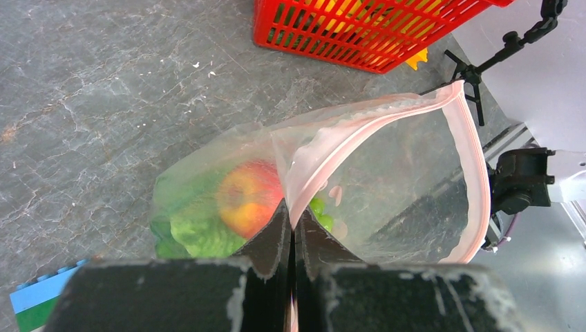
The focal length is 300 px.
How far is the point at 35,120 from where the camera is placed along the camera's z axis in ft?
1.112

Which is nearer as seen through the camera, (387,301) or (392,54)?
(387,301)

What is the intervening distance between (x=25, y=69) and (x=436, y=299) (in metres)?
0.481

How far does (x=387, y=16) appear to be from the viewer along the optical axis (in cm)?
40.5

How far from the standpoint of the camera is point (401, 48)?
0.483m

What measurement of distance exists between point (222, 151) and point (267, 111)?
0.334 ft

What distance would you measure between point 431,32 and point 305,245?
1.506 feet

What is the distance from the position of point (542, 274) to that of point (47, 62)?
0.880m

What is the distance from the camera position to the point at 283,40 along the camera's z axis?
1.496 feet

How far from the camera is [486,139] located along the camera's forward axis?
642 millimetres

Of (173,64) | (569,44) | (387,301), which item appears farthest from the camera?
(569,44)

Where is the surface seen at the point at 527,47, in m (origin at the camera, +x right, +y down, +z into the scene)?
(0.490, -0.254, 0.629)

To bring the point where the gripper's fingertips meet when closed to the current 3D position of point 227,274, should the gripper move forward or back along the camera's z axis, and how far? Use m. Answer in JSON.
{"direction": "back", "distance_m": 0.116}

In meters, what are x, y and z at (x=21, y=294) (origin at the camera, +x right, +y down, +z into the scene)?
(-0.252, 0.116, 0.271)

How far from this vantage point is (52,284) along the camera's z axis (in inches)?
11.02

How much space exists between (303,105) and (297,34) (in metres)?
0.106

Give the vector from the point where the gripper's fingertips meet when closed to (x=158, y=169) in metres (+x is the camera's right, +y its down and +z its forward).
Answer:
(-0.173, -0.015, 0.224)

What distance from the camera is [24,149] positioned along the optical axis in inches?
12.89

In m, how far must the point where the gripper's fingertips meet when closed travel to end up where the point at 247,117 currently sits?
0.313

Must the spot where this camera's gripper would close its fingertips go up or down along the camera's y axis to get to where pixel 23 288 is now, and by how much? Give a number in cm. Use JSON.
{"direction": "down", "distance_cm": 9.3}

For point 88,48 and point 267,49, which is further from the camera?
point 267,49

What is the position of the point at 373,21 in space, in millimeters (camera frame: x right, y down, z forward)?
(106, -203, 414)

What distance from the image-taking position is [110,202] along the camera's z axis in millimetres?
343

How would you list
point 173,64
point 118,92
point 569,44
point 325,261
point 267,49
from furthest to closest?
point 569,44 > point 267,49 > point 173,64 > point 118,92 > point 325,261

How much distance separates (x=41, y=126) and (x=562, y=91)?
902 mm

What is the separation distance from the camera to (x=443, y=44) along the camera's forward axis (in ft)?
2.240

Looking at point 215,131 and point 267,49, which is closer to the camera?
point 215,131
